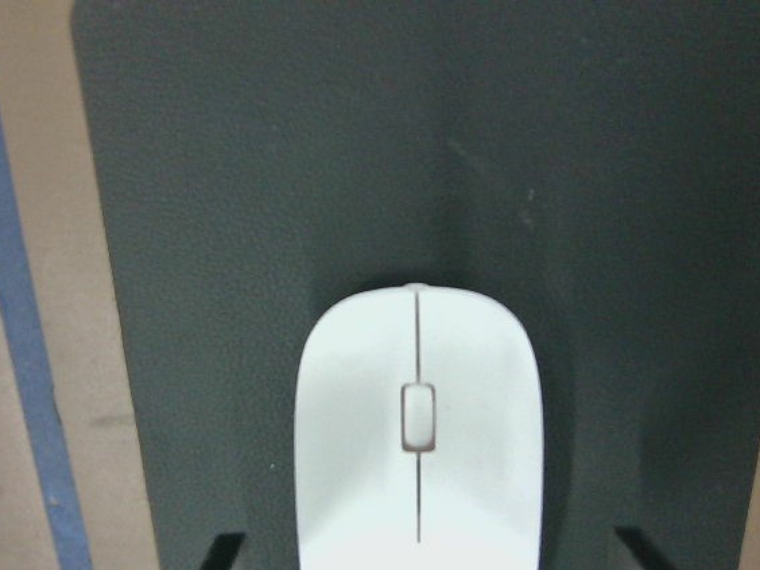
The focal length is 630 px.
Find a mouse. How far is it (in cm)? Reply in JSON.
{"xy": [419, 418], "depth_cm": 14.4}
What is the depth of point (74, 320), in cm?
16.0
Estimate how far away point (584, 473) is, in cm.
16.9
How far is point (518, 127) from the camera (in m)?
0.14
